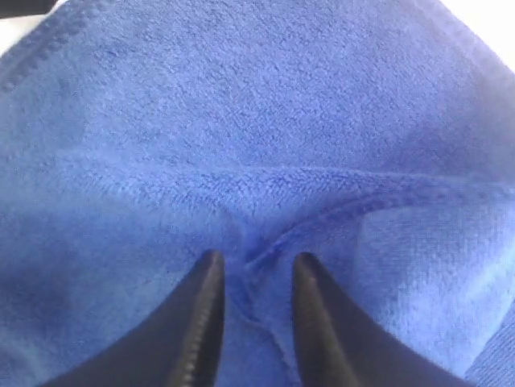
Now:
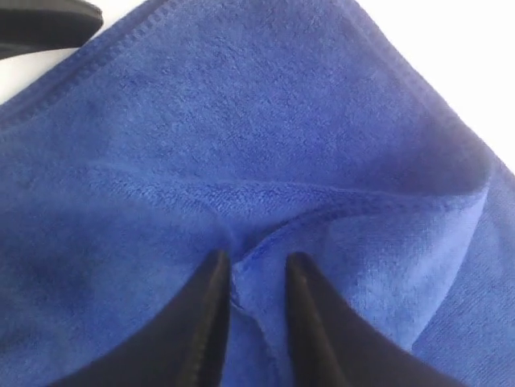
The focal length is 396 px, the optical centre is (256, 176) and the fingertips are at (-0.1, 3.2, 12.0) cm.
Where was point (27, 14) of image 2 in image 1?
out of view
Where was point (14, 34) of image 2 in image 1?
out of view
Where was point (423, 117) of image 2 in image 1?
[472, 77]
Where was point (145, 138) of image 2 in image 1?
[127, 120]
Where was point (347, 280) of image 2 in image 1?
[384, 294]
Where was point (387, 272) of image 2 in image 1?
[439, 284]
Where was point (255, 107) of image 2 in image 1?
[259, 76]
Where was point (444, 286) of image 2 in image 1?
[509, 296]
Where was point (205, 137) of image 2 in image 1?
[199, 115]
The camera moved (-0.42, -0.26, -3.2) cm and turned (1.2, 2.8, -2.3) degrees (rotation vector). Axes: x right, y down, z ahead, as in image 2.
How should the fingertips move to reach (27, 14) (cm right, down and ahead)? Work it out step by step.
Match in image 1: out of view, so can't triangulate
Depth ≈ 14.7 cm
Right of the camera ≈ -8.4 cm
Down from the camera ≈ -5.9 cm
Offset = (right, down, depth) − fingertips = (-8.4, -5.9, 14.7) − (-0.1, 3.2, 12.0) = (-8.3, -9.1, 2.7) cm
Is that point where the fingertips would close? no
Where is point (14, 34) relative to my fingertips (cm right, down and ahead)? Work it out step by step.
Match in image 1: out of view, so can't triangulate
Depth ≈ 15.2 cm
Right of the camera = (x − centre x) × depth ÷ focal length = (14 − 256) × 15.2 ÷ 396 = -9.3 cm
Down from the camera = (y − centre y) × depth ÷ focal length = (34 − 176) × 15.2 ÷ 396 = -5.5 cm
Offset = (right, down, depth) − fingertips = (-9.3, -5.5, 15.2) − (-0.1, 3.2, 12.0) = (-9.2, -8.7, 3.2) cm
Is that point where the fingertips would close? no
